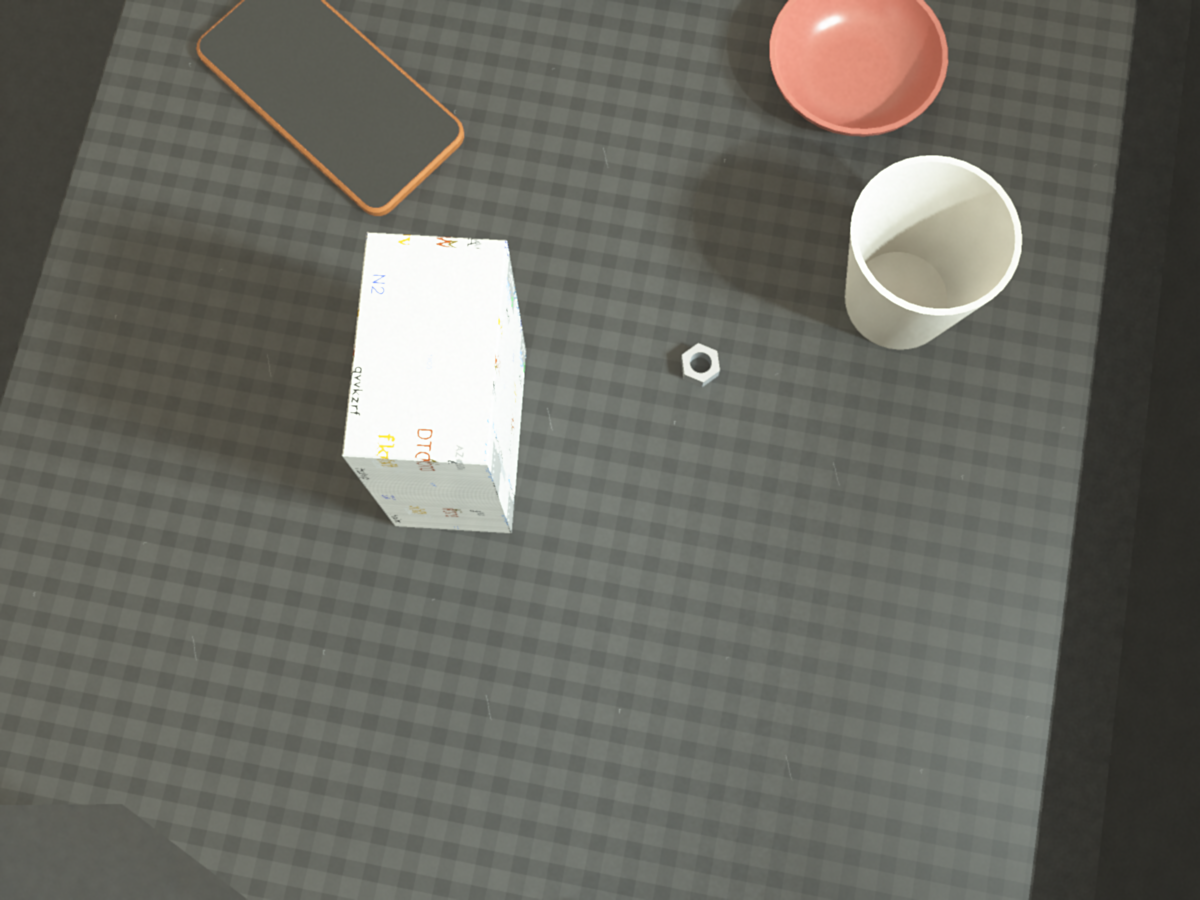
viewer distance to the box @ (x=437, y=382) = 61.4 centimeters
3D dist the nut @ (x=704, y=354) to point (x=1199, y=351) = 72.1 centimeters
the bowl @ (x=858, y=62) distance to camera = 82.5 centimeters
the nut @ (x=704, y=354) distance to camera = 77.9 centimeters
lens-to-point (x=254, y=63) distance = 82.1 centimeters
Euclidean distance the bowl @ (x=858, y=62) to point (x=410, y=15) = 26.5 centimeters
